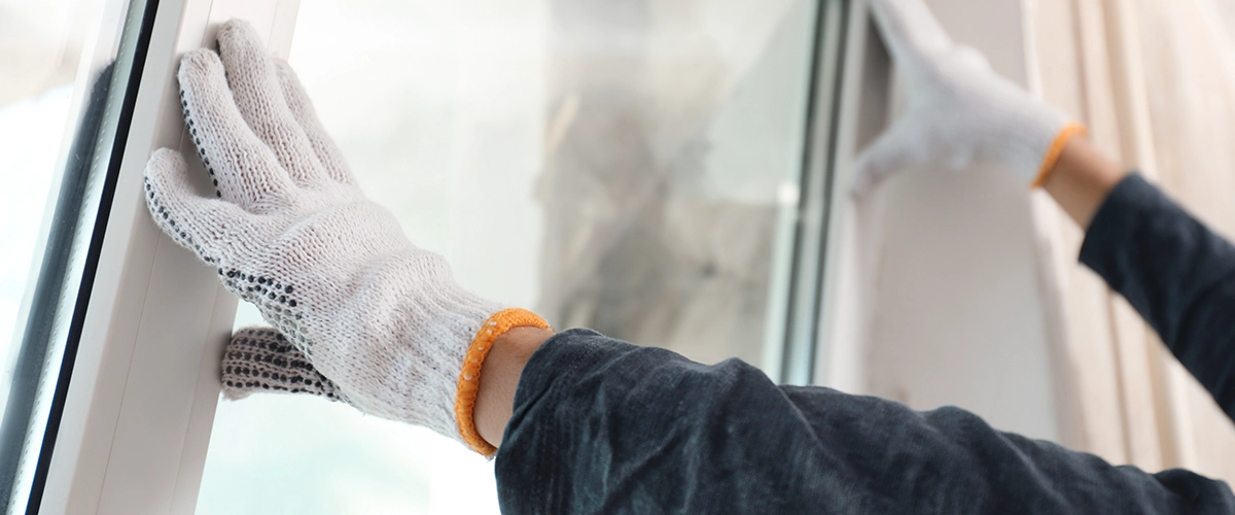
> What is the maximum extent of the white knit glove at (320, 243)?
Approximately 22.4 centimeters.
> Depth reading at the white knit glove at (320, 243)?
Approximately 39.9 centimeters.
